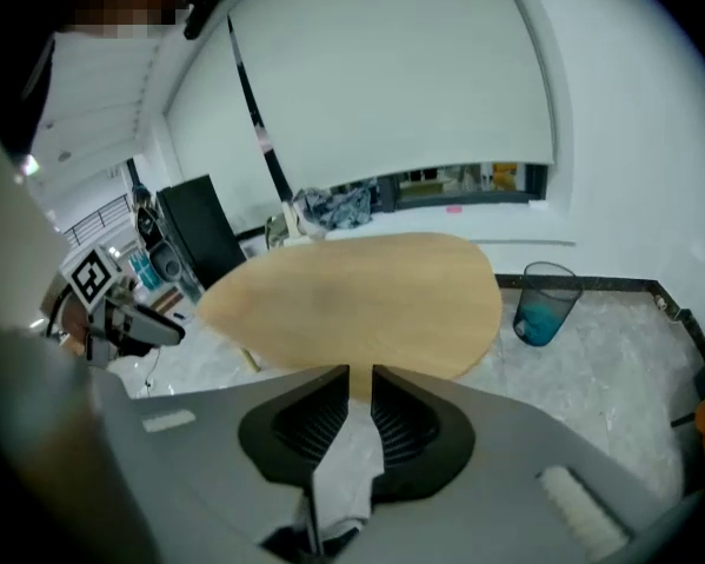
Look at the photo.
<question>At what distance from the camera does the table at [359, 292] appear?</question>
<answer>35.6 cm</answer>
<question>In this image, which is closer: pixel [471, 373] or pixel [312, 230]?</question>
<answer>pixel [471, 373]</answer>
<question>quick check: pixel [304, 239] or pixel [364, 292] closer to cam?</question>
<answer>pixel [364, 292]</answer>
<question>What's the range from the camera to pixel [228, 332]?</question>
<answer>36.6 cm</answer>
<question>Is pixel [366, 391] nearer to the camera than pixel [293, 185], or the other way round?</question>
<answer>pixel [366, 391]</answer>
